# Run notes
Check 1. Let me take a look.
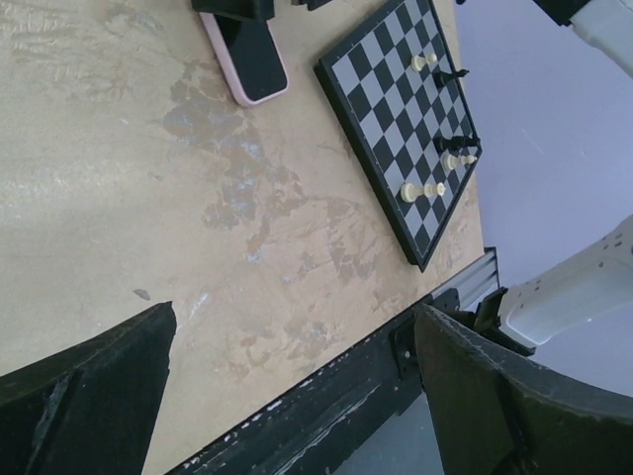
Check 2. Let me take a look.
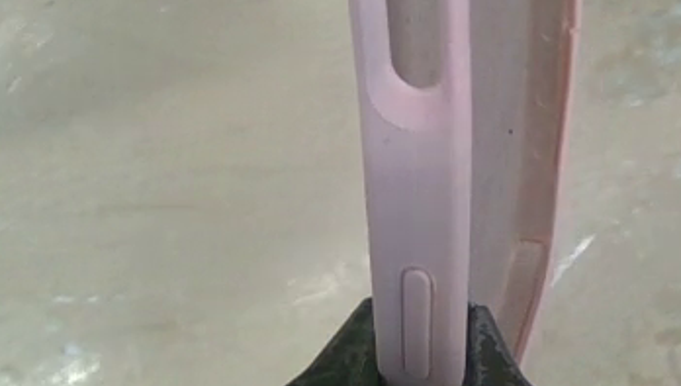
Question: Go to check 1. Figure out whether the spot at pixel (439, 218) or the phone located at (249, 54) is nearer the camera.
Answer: The phone located at (249, 54)

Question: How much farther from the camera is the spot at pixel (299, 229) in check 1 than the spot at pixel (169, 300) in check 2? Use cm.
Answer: 13.0 centimeters

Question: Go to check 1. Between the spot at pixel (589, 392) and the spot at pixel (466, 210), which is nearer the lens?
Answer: The spot at pixel (589, 392)

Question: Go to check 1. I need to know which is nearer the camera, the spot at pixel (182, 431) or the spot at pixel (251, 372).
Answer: The spot at pixel (182, 431)

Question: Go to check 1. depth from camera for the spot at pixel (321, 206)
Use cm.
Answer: 47.5 centimeters

